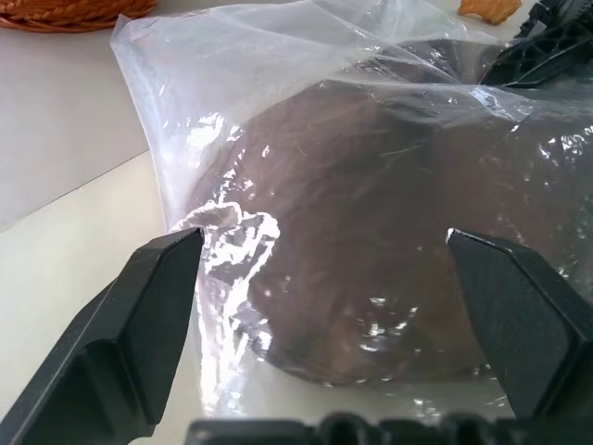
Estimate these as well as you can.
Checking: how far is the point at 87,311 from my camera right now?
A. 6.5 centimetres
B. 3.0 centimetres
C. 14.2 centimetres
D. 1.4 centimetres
A.
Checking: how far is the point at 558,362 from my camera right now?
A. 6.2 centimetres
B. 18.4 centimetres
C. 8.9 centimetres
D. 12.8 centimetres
A.
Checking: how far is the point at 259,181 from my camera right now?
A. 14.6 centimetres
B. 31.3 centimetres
A.
